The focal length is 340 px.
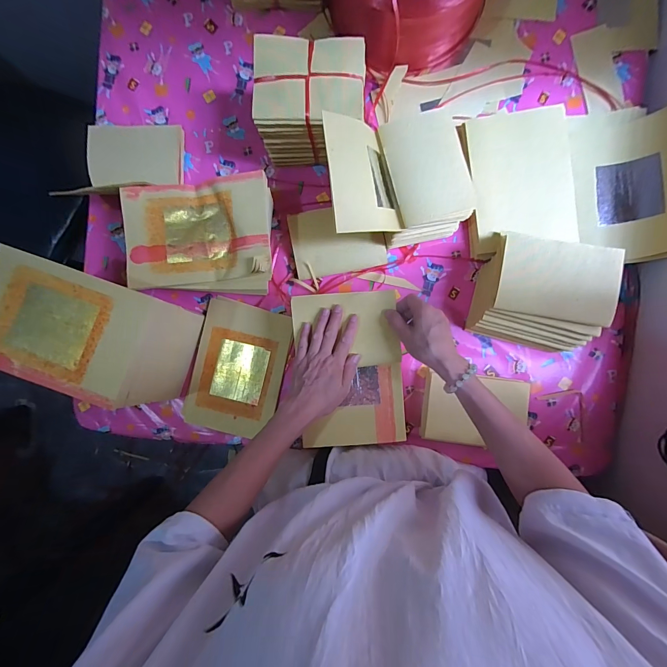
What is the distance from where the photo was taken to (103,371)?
44.8 cm

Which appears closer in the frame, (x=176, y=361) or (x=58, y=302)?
(x=58, y=302)

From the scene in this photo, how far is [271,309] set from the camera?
2.026ft

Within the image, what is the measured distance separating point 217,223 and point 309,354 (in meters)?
0.253

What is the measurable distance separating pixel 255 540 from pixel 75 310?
14.65 inches

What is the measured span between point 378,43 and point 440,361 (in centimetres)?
54.2

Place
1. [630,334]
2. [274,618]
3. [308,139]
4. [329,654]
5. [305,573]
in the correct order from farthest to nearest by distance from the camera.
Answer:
[630,334]
[308,139]
[305,573]
[274,618]
[329,654]

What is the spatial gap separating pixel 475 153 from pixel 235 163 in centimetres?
41.8

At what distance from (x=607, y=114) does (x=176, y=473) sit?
5.246ft

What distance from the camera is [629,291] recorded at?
1.944 feet

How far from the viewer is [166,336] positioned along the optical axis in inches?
20.92

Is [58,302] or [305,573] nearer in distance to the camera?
[305,573]

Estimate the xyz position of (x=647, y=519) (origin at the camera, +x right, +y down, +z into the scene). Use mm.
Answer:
(469, 277, 508)

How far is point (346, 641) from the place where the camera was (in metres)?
0.189

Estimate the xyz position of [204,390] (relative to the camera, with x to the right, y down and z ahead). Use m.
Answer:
(-0.236, 0.103, 0.621)

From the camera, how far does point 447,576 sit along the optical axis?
0.730ft

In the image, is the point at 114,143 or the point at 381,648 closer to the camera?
the point at 381,648

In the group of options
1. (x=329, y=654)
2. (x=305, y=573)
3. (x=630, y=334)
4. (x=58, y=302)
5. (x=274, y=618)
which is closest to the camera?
(x=329, y=654)

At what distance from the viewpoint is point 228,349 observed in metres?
0.617

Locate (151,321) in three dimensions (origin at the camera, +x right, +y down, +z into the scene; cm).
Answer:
(-25.6, -1.7, 47.7)

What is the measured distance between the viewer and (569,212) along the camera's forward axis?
0.575m

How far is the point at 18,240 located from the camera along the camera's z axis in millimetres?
1332

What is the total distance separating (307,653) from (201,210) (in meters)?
0.542
